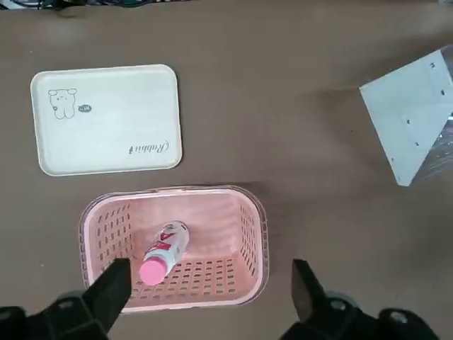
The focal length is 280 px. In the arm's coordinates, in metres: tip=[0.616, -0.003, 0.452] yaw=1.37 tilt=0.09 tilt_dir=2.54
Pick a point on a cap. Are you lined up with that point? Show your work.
Cap: at (153, 269)
Where the gripper would land: (220, 188)
Gap right in the picture ≈ -0.099 m
Gap up in the picture ≈ -0.101 m
Picture right, in the arm's axes = (cos(yaw), sin(yaw)) = (cos(1.37), sin(1.37)) = (0.199, 0.980)
Picture up, in the arm's axes = (-sin(yaw), cos(yaw)) = (-0.980, 0.199)
Move = gap right × picture right + gap up × picture up = -0.099 × (0.199, 0.980) + (-0.101) × (-0.980, 0.199) = (0.079, -0.117) m
Target = tip + move = (0.616, -0.003) + (0.079, -0.117) = (0.695, -0.120) m
Distance to move = √(0.079² + (-0.117)²) = 0.141 m
Lined up (within 0.02 m)? 0.141 ≥ 0.02, so no
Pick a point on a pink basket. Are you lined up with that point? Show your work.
Pink basket: at (222, 270)
Where the gripper would land: (220, 188)
Gap right in the picture ≈ 0.004 m
Gap up in the picture ≈ -0.159 m
Picture right, in the arm's axes = (cos(yaw), sin(yaw)) = (cos(1.37), sin(1.37)) = (0.199, 0.980)
Picture up, in the arm's axes = (-sin(yaw), cos(yaw)) = (-0.980, 0.199)
Move = gap right × picture right + gap up × picture up = 0.004 × (0.199, 0.980) + (-0.159) × (-0.980, 0.199) = (0.157, -0.028) m
Target = tip + move = (0.616, -0.003) + (0.157, -0.028) = (0.773, -0.031) m
Distance to move = √(0.157² + (-0.028)²) = 0.159 m
Lined up (within 0.02 m)? 0.159 ≥ 0.02, so no
